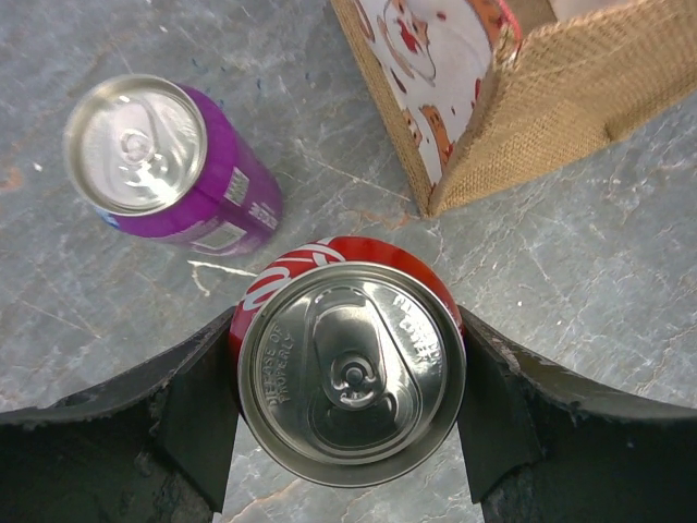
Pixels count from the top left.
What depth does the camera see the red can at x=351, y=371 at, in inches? 3.9 inches
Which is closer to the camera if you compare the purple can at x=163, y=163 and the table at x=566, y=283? The purple can
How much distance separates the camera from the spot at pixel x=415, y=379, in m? 0.102 metres
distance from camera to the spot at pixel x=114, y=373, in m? 0.263 metres
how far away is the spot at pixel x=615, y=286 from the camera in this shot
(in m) 0.255 metres
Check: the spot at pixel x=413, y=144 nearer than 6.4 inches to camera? No
